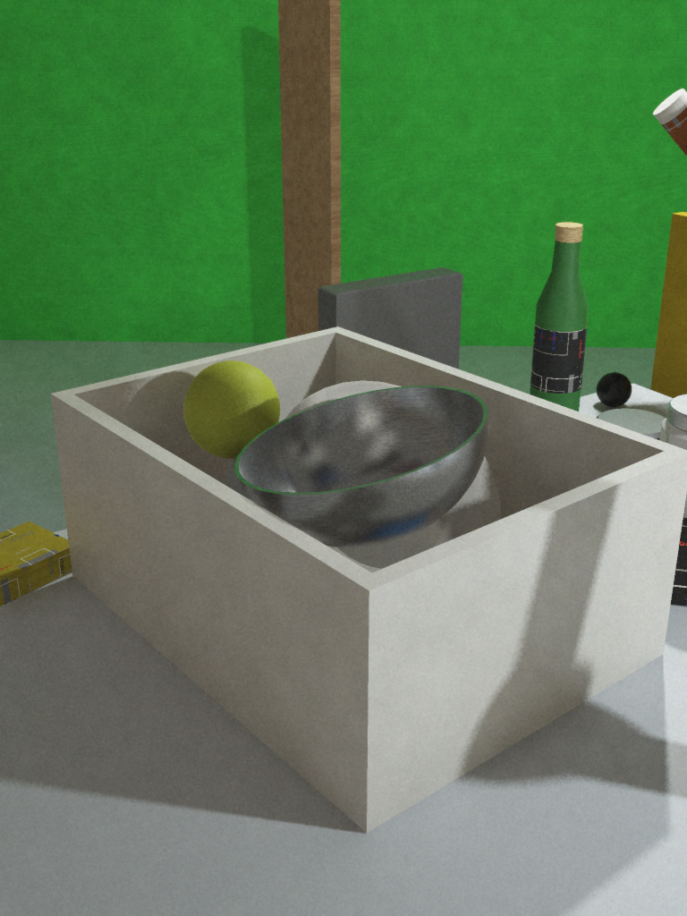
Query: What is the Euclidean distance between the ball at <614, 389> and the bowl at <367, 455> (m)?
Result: Approx. 0.574 metres
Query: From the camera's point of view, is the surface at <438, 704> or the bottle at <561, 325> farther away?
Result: The bottle at <561, 325>
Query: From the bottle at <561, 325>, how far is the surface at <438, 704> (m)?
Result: Approx. 0.660 metres
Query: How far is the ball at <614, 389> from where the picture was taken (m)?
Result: Approx. 1.274 metres
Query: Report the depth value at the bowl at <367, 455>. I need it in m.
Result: Approx. 0.799 metres
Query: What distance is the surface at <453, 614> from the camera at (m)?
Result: Approx. 0.623 metres
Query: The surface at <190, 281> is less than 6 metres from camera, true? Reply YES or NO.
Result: YES
